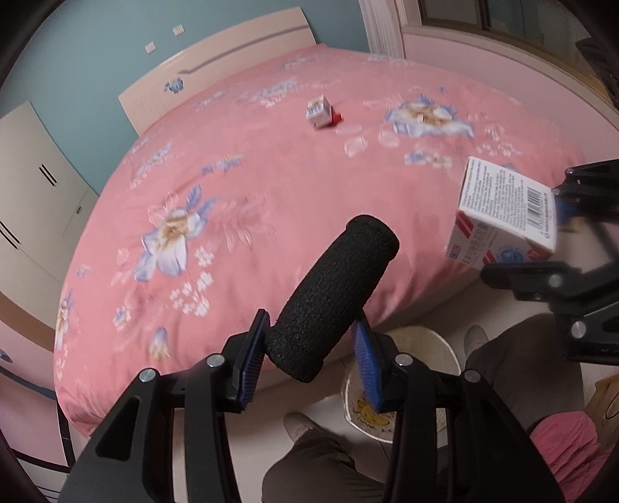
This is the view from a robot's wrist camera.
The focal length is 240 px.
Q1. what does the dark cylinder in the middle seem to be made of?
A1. black foam

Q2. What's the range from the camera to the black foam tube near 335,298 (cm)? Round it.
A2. 10

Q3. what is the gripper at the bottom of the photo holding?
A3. it's holding a black tube-shaped thing between its two fingers.

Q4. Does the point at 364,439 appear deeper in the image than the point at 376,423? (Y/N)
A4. Y

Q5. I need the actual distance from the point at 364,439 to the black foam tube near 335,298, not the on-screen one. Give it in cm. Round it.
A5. 72

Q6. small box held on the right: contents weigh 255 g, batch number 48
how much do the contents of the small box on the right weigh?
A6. the contents weigh 255 g.

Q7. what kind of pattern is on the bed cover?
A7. flowers and leaves

